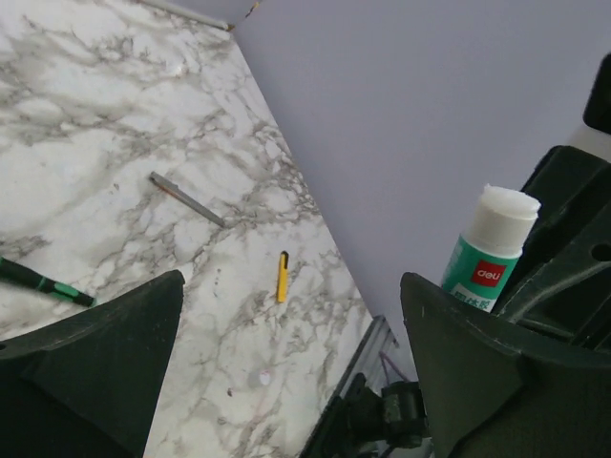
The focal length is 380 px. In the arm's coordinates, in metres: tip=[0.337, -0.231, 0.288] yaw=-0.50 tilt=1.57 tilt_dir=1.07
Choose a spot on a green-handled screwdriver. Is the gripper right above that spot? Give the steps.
Green-handled screwdriver: pixel (13, 272)
Going straight down, the gripper lands at: (291, 280)
Gap right in the picture ≈ -0.043 m
Gap up in the picture ≈ 0.086 m
Picture right, in the arm's axes = (cos(yaw), sin(yaw)) = (cos(-0.50), sin(-0.50)) = (0.878, -0.479)
Picture up, in the arm's axes = (-sin(yaw), cos(yaw)) = (0.479, 0.878)
Move = gap right * picture right + gap up * picture up = -0.043 * (0.878, -0.479) + 0.086 * (0.479, 0.878) = (0.003, 0.096) m
Target = tip + move = (0.337, -0.231) + (0.003, 0.096) = (0.340, -0.135) m
Distance to move = sqrt(0.003^2 + 0.096^2) = 0.096 m
Lined up (within 0.02 m)? 0.096 >= 0.02, so no
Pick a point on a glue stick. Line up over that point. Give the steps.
Glue stick: pixel (487, 253)
Going straight down, the gripper lands at: (291, 280)
Gap right in the picture ≈ 0.010 m
Gap up in the picture ≈ -0.013 m, after correcting for the viewing angle (in raw pixels, the point is above the landing spot)
Picture right, in the arm's axes = (cos(yaw), sin(yaw)) = (cos(-0.50), sin(-0.50)) = (0.878, -0.479)
Picture up, in the arm's axes = (-sin(yaw), cos(yaw)) = (0.479, 0.878)
Move = gap right * picture right + gap up * picture up = 0.010 * (0.878, -0.479) + (-0.013) * (0.479, 0.878) = (0.003, -0.016) m
Target = tip + move = (0.337, -0.231) + (0.003, -0.016) = (0.340, -0.247) m
Distance to move = sqrt(0.003^2 + (-0.016)^2) = 0.016 m
Already lined up (within 0.02 m)? 0.016 < 0.02, so yes
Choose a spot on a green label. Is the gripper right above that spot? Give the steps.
Green label: pixel (475, 276)
Going straight down, the gripper lands at: (291, 280)
Gap right in the picture ≈ 0.015 m
Gap up in the picture ≈ -0.016 m
Picture right, in the arm's axes = (cos(yaw), sin(yaw)) = (cos(-0.50), sin(-0.50)) = (0.878, -0.479)
Picture up, in the arm's axes = (-sin(yaw), cos(yaw)) = (0.479, 0.878)
Move = gap right * picture right + gap up * picture up = 0.015 * (0.878, -0.479) + (-0.016) * (0.479, 0.878) = (0.006, -0.021) m
Target = tip + move = (0.337, -0.231) + (0.006, -0.021) = (0.343, -0.252) m
Distance to move = sqrt(0.006^2 + (-0.021)^2) = 0.022 m
Lined up (within 0.02 m)? 0.022 >= 0.02, so no
